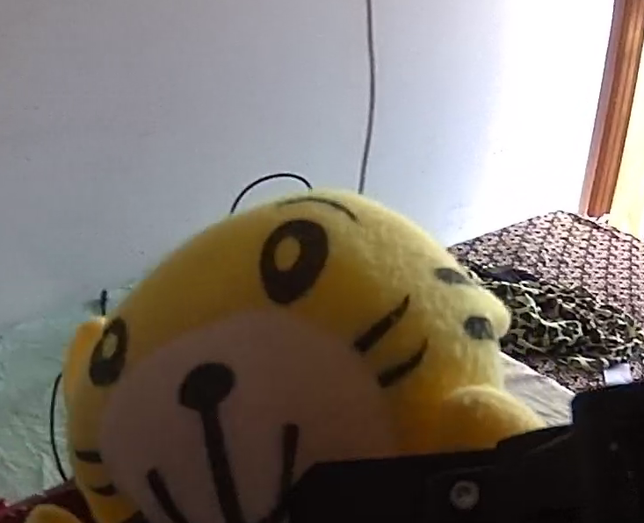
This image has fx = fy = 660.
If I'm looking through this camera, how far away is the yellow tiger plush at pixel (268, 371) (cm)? 11.7
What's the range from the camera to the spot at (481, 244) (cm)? 118.4
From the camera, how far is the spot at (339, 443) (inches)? 4.5
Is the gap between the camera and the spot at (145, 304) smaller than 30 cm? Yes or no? yes
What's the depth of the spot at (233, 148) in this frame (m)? 0.790
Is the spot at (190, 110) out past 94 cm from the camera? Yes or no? no
